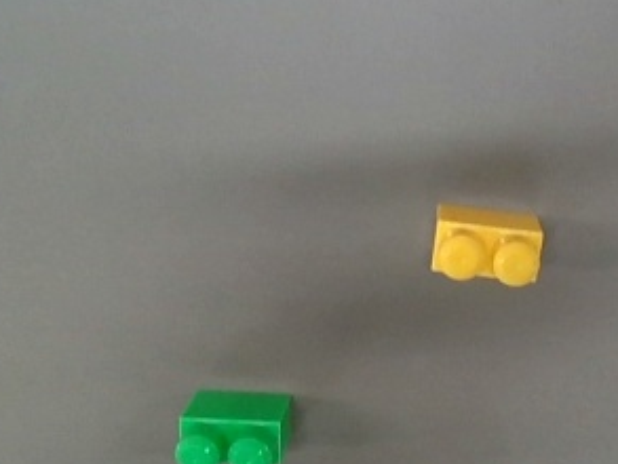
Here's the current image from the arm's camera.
**Question:** what is distance of the green brick to the camera
A rough figure will do. Tell me briefly.
**Answer:** 0.52 m.

